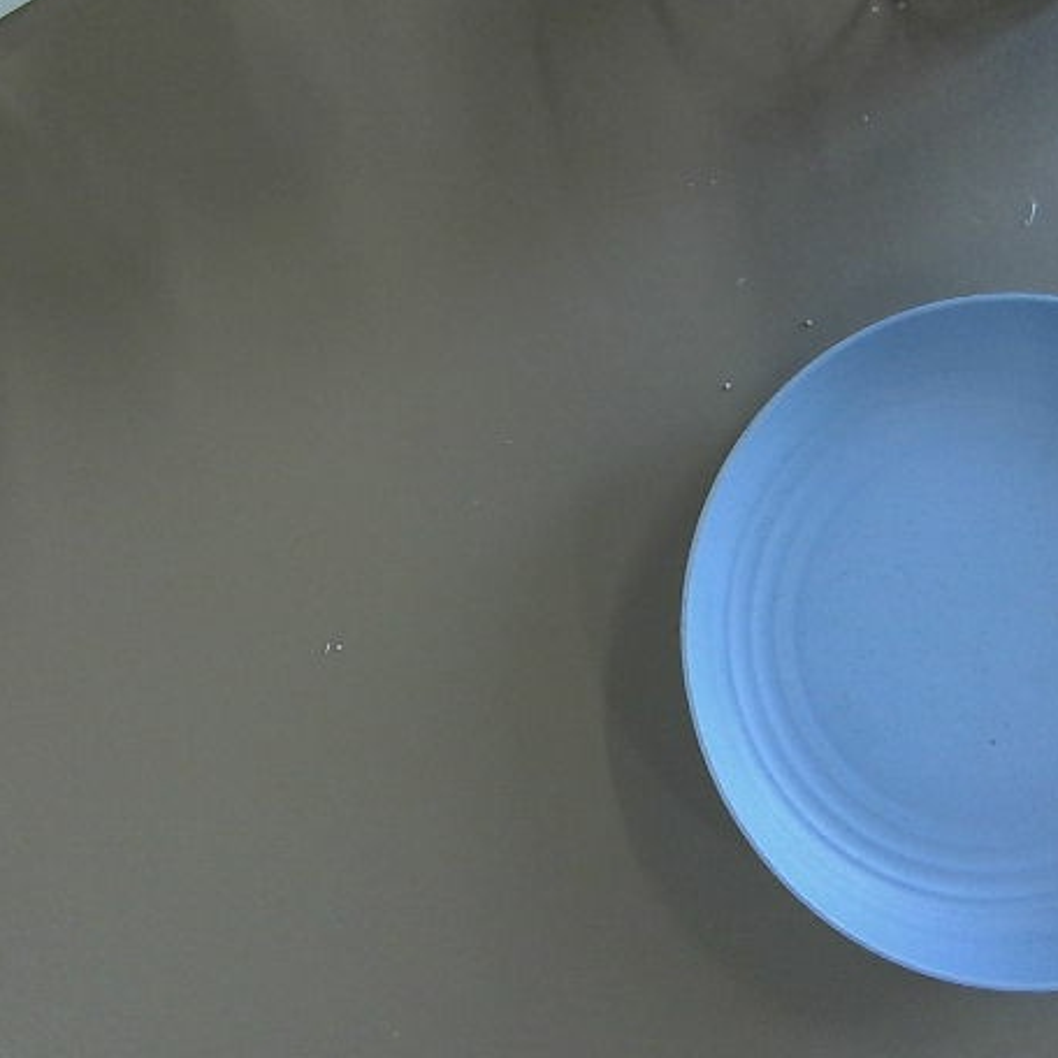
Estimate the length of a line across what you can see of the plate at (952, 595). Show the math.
Physical size ~ 22.2 cm
Opposite edges: (950, 302), (950, 977)
Size in the image = 977 - 302 = 675 px
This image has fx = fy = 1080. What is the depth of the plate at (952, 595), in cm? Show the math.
Depth = focal length * physical size / size in the image = 1080 * 22.2 / 675 = 35.5 cm
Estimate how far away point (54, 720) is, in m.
0.366
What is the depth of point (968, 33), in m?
0.393
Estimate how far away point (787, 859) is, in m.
0.355
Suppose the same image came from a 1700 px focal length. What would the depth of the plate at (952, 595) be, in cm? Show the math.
Depth = focal length * physical size / size in the image = 1700 * 22.2 / 675 = 55.9 cm
